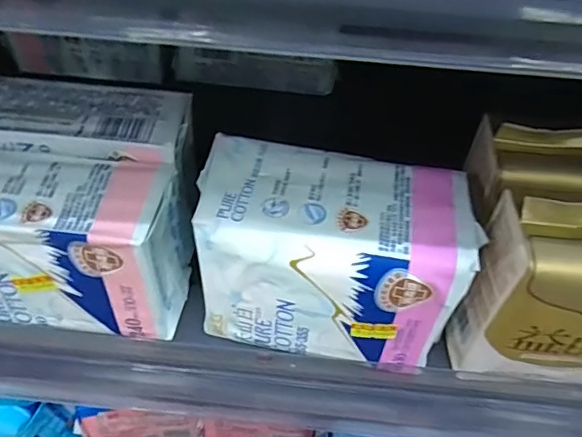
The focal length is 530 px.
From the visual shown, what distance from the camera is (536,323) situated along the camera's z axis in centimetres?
22.9

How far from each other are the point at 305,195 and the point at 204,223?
48mm

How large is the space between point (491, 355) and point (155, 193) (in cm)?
18.6

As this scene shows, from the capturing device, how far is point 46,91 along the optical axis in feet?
0.960

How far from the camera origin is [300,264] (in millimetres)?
230

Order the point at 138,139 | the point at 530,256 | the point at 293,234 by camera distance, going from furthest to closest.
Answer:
the point at 138,139
the point at 293,234
the point at 530,256

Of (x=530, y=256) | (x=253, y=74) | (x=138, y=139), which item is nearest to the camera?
(x=530, y=256)

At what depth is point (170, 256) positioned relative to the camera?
28.5 centimetres

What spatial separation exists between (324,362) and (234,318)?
0.183 feet

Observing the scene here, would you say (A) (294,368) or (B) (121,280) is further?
(A) (294,368)

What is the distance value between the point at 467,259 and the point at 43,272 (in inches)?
7.64

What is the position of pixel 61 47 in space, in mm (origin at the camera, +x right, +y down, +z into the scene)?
(-186, -139, 428)

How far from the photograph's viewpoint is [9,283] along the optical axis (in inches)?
10.22

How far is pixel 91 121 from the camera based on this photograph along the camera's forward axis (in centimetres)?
27.8

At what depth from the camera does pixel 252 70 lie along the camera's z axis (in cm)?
42.7

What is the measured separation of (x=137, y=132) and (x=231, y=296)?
9.8 cm

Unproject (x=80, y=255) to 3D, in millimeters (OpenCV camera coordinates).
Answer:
(-96, 17, 240)

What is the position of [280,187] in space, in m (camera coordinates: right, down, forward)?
(-0.005, -0.015, 0.248)

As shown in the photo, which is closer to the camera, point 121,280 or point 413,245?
point 413,245

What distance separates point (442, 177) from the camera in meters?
0.258

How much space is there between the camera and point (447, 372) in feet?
0.949

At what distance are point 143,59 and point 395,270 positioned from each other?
0.300 meters

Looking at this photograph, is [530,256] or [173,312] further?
[173,312]
